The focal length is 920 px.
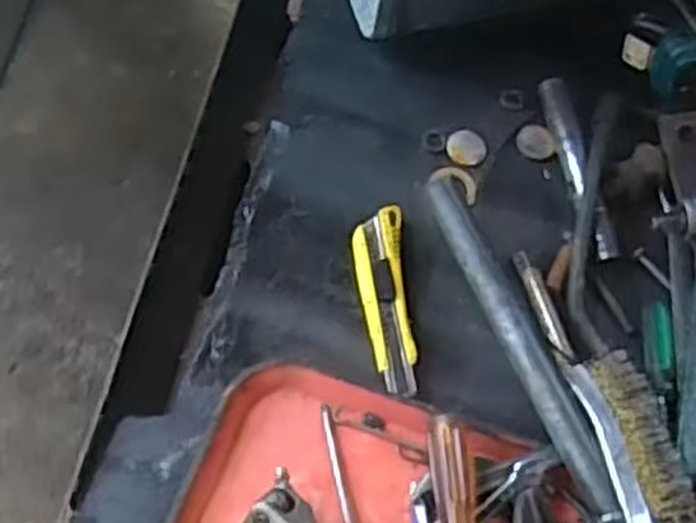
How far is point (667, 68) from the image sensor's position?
0.732m

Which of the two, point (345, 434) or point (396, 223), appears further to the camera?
point (396, 223)

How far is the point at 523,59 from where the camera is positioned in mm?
787

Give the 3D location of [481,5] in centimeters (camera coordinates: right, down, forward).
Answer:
(11.3, -21.7, 78.5)

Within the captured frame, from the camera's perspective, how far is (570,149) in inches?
28.82

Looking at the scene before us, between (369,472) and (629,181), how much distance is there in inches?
12.38

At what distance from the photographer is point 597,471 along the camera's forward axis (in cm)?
58.9

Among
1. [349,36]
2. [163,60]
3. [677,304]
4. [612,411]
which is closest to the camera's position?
[612,411]

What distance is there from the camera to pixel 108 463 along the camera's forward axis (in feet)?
1.955

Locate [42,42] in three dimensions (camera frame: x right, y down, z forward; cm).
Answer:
(-47.0, -33.7, 145.5)

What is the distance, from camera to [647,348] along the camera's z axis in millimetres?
669

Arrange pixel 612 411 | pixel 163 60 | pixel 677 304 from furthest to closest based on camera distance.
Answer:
pixel 163 60
pixel 677 304
pixel 612 411

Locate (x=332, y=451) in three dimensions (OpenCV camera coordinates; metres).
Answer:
(-0.010, 0.128, 0.620)

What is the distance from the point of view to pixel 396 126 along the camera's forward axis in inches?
29.45

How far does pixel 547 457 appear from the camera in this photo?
61.1cm

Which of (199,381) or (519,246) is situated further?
(519,246)

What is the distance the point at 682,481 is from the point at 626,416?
0.180 ft

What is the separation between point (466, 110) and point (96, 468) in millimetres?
404

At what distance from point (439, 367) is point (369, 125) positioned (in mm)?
206

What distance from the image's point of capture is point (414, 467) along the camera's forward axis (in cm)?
62.5

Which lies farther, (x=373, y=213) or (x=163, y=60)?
(x=163, y=60)

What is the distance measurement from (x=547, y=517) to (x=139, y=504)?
265mm
